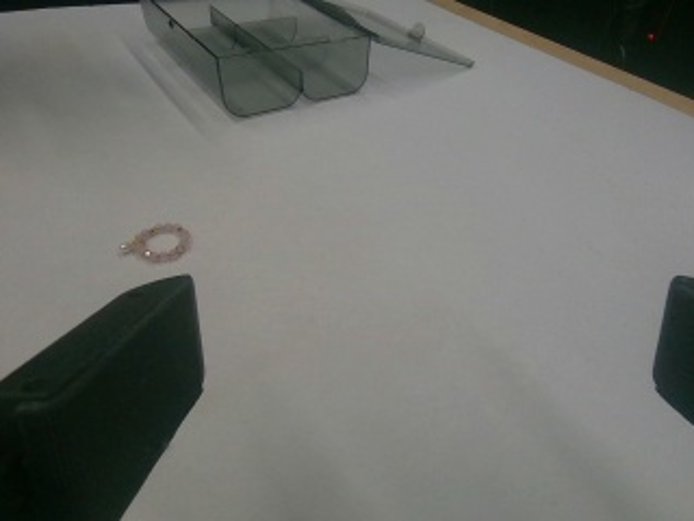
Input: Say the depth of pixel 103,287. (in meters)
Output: 0.217
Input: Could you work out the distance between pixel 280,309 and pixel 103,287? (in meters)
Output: 0.080
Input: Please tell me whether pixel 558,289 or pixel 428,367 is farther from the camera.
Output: pixel 558,289
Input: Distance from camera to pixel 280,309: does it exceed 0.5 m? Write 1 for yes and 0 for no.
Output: 0
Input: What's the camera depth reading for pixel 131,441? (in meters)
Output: 0.074
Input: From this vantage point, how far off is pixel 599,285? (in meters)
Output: 0.232
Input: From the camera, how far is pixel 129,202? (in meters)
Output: 0.263
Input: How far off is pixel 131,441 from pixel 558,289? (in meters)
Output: 0.207
